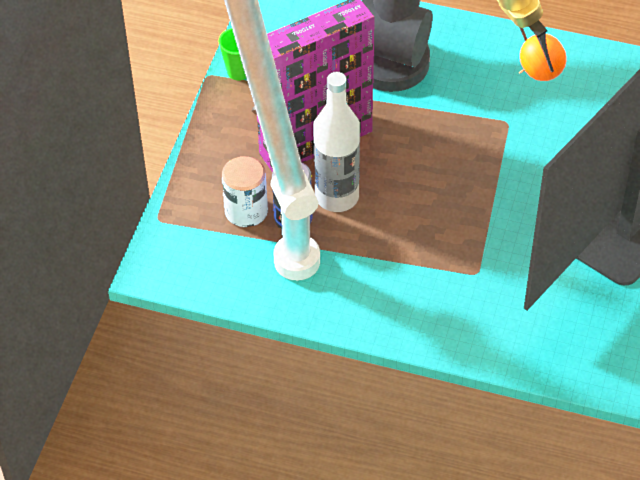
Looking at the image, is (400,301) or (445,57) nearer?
(400,301)

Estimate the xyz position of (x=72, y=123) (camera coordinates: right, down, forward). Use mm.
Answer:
(-492, -232, 3488)

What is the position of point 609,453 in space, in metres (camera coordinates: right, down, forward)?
(0.618, 0.456, 3.747)

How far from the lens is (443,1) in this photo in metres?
4.55

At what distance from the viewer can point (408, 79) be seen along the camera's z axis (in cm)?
318.5

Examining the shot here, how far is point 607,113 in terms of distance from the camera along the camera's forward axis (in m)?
2.62

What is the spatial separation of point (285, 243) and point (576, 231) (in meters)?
0.48

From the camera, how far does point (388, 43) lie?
312.9cm

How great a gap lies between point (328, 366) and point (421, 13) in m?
1.04

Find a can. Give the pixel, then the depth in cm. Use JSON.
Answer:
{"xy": [245, 191], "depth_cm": 294.1}

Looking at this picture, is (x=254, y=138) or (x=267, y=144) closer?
(x=267, y=144)

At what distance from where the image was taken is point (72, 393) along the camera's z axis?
385.3 centimetres

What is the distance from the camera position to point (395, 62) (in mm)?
3184

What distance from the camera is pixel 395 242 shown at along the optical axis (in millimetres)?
3002

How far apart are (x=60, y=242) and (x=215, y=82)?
571 mm

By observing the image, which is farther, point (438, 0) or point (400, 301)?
point (438, 0)

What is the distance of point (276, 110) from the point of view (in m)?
2.61

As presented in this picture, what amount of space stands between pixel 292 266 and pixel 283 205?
6.50 inches
